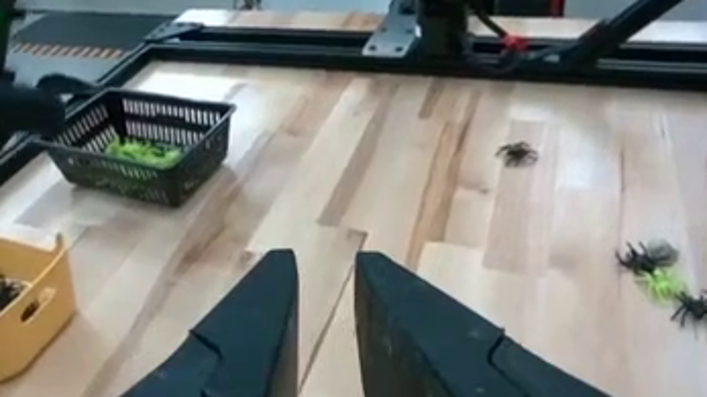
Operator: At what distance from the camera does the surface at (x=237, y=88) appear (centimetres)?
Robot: 74.1 centimetres.
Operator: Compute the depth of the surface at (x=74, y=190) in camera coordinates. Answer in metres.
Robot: I'd say 0.588 metres.
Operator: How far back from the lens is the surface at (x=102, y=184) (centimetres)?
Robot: The camera is 57.0 centimetres from the surface at (x=102, y=184).
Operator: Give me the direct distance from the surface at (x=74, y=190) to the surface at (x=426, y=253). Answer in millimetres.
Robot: My estimate is 328 millimetres.
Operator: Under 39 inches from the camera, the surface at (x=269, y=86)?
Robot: yes
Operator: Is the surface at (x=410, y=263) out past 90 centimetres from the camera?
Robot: no
